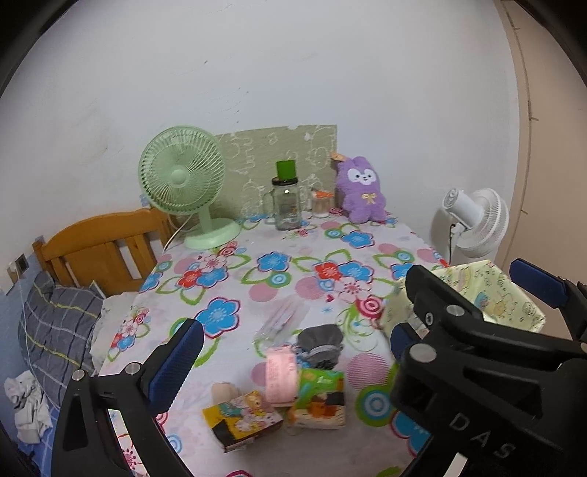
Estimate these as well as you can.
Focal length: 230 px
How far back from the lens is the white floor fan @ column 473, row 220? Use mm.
Roughly 631mm from the viewpoint.
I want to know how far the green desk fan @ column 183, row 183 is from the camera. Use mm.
430mm, roughly.
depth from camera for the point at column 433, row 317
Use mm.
Roughly 70mm.
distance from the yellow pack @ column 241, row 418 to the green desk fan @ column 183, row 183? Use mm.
Approximately 449mm.
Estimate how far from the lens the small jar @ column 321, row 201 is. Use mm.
Around 651mm.
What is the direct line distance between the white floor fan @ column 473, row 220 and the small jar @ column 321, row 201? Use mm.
I get 572mm.
